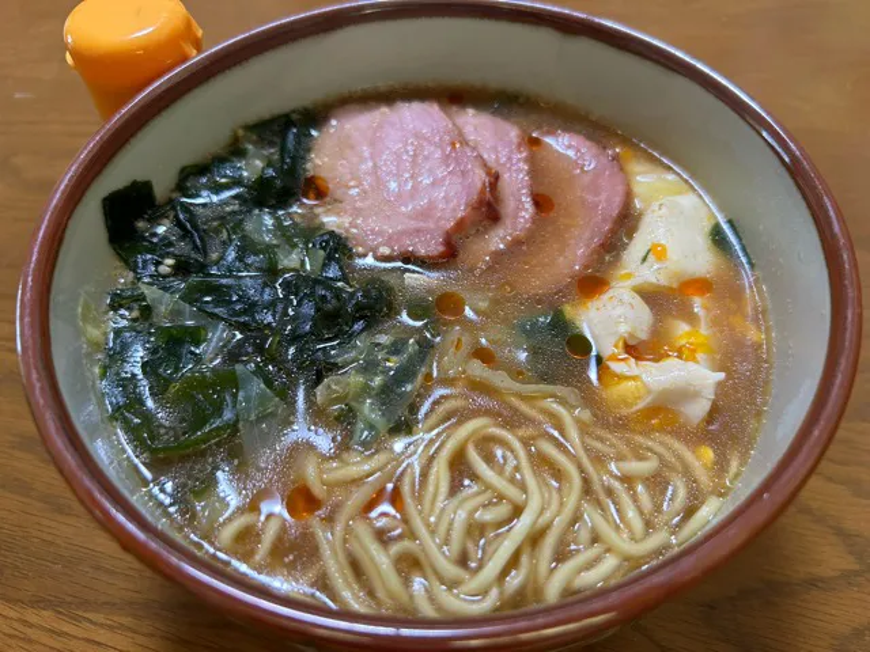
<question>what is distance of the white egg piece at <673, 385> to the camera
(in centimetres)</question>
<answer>The depth is 27 cm.</answer>
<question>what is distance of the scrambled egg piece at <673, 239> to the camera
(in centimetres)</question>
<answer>The depth is 30 cm.</answer>
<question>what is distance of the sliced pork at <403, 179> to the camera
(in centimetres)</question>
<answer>The depth is 32 cm.</answer>
